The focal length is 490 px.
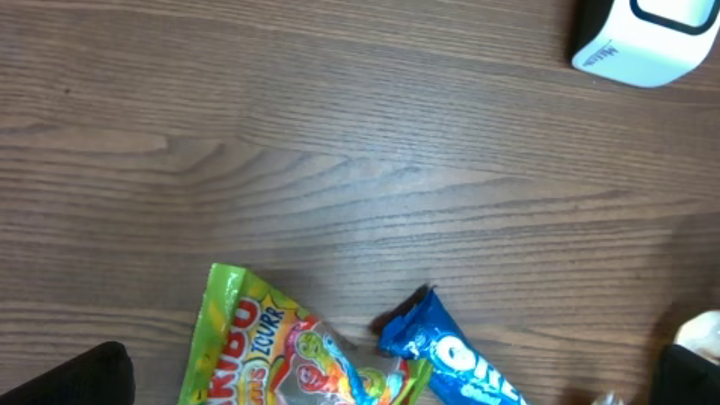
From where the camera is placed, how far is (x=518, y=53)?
0.396 metres

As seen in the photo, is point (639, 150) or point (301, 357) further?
point (639, 150)

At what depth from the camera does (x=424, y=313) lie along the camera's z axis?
35.9 cm

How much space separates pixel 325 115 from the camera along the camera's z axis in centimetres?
37.3

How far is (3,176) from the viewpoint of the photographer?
0.342 meters

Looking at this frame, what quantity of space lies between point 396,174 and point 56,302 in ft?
0.834

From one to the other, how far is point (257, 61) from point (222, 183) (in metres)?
0.094

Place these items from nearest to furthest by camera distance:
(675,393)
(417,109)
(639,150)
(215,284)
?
(675,393) < (215,284) < (417,109) < (639,150)

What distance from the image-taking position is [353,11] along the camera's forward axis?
379 mm

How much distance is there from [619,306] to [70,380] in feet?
1.383

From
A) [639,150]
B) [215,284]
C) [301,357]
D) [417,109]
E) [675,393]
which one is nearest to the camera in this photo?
[675,393]

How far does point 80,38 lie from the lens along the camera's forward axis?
351mm

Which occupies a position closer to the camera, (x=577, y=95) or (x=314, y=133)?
(x=314, y=133)

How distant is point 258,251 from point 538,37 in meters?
0.284

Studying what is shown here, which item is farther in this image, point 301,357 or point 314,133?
point 314,133

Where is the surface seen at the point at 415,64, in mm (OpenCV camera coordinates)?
(44, -109, 384)

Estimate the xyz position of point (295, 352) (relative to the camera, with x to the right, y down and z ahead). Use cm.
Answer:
(-4.3, 10.0, 33.2)

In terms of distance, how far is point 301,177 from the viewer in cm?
36.9

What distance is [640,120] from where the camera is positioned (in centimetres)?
41.0

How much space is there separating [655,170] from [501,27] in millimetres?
182

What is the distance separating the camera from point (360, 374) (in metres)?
0.329

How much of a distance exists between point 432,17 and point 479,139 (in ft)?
0.343

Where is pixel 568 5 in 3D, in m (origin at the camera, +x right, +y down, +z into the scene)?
(0.177, -0.167, 0.404)
